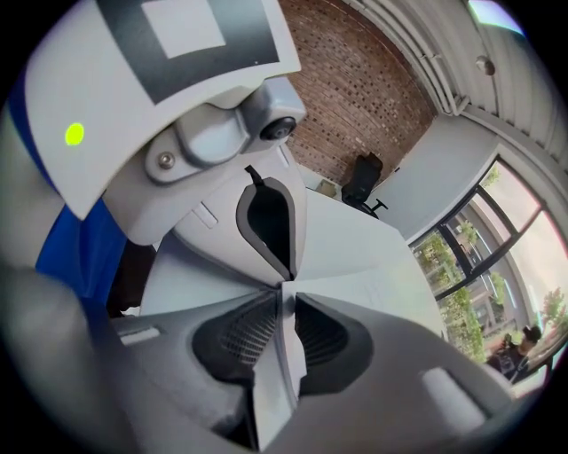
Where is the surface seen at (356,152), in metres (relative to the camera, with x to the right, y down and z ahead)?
(1.051, -1.090, 1.698)

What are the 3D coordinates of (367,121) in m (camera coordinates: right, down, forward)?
(1.108, -1.395, 1.355)

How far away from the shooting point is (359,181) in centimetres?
166.3

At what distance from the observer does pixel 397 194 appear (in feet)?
6.004

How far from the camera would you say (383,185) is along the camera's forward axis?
2063mm

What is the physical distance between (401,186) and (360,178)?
2.947 feet

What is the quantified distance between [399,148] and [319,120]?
1.460m

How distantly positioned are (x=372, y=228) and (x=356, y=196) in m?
1.617

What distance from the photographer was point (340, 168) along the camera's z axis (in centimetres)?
191.0

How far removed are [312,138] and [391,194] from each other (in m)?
1.635

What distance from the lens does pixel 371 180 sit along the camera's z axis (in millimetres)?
1692

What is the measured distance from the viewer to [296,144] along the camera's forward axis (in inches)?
63.33

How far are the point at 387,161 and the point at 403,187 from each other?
505mm

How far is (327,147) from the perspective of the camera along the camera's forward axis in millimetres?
1651

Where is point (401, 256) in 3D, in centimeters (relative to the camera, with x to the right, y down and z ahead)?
(39.9, 10.7, 36.8)

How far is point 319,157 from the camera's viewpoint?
5.772ft

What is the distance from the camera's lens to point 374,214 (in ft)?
5.435

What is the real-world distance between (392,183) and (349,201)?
1.149 m
